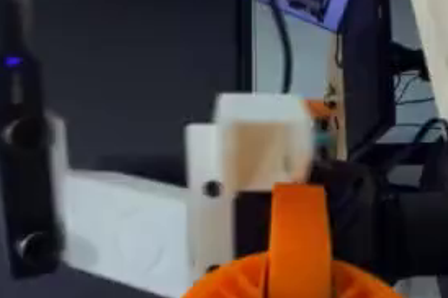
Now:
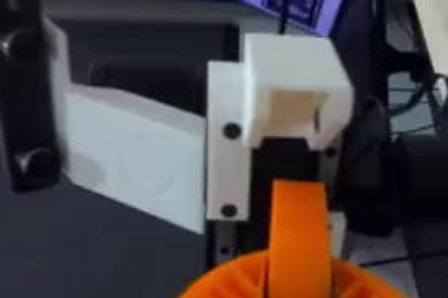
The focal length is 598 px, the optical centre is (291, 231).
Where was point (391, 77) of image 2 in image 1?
[397, 79]
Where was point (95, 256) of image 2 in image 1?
hidden
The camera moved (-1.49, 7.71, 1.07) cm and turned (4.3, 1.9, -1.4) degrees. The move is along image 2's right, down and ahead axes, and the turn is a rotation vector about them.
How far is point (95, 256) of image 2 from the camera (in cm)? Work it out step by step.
In image 1: hidden, so can't triangulate
Estimated depth ≈ 241.8 cm
